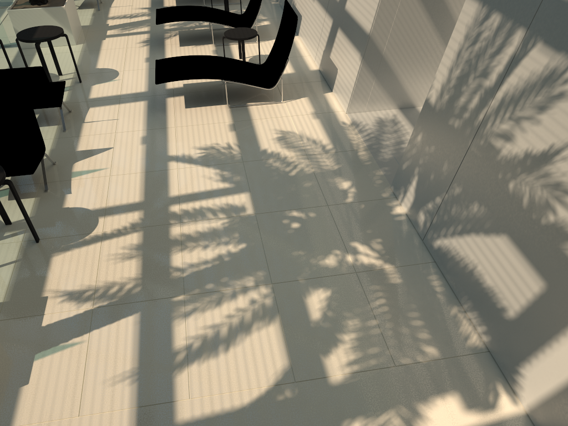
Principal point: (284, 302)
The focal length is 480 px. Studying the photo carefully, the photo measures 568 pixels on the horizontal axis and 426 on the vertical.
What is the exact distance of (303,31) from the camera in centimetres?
908

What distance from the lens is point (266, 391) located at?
12.2 ft

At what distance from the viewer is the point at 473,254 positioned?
4183mm

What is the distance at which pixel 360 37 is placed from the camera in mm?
6542

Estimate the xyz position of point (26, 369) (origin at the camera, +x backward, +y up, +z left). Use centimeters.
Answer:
(-391, -53, 208)

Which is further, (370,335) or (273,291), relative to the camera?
(273,291)

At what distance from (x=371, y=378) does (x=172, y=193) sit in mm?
3294

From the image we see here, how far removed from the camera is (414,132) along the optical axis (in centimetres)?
517

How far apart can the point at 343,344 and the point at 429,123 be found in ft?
8.23

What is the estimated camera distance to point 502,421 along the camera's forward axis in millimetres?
3523

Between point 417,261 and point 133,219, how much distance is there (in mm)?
3051

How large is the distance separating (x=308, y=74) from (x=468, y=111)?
4478 mm

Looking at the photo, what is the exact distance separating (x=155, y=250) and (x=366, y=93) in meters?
3.97

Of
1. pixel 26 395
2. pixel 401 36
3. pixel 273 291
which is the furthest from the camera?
pixel 401 36

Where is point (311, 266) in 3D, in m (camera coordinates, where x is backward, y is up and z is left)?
(-4.72, 0.36, -0.27)

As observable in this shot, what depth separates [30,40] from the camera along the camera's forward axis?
711 centimetres

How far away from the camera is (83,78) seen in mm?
8052

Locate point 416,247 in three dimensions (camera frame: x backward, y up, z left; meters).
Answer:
(-4.90, 0.56, -1.34)

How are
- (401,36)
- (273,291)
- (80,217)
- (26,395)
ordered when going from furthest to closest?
(401,36) > (80,217) > (273,291) > (26,395)

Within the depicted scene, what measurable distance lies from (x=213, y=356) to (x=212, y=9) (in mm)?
8116

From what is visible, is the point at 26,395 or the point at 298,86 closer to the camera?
the point at 26,395

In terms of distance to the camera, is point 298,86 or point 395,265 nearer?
point 395,265

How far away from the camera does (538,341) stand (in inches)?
136
